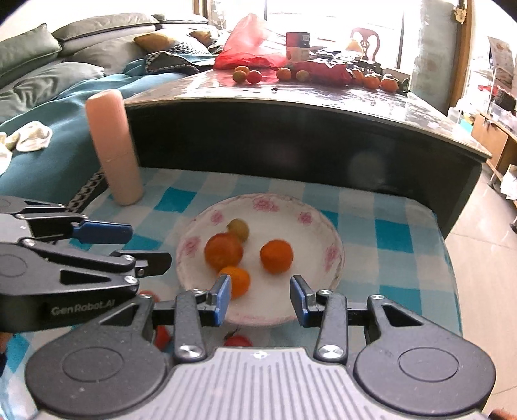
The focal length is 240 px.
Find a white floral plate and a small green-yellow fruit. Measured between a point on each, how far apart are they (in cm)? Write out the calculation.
White floral plate: pixel (333, 236), depth ≈ 25.8 cm
Small green-yellow fruit: pixel (238, 228), depth ≈ 27.3 cm
Gap in the image plane ≈ 10.5 cm
Depth gap = 27.3 - 25.8 = 1.5 cm
Distance = √(gap in the image plane² + depth gap²) = √(10.5² + 1.5²) = 10.6 cm
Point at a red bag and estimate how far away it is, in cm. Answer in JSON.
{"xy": [250, 48], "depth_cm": 57.9}
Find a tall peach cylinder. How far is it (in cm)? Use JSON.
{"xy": [115, 149], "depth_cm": 28.1}
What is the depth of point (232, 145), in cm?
35.3
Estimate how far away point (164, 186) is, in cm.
38.4
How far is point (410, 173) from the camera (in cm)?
30.1
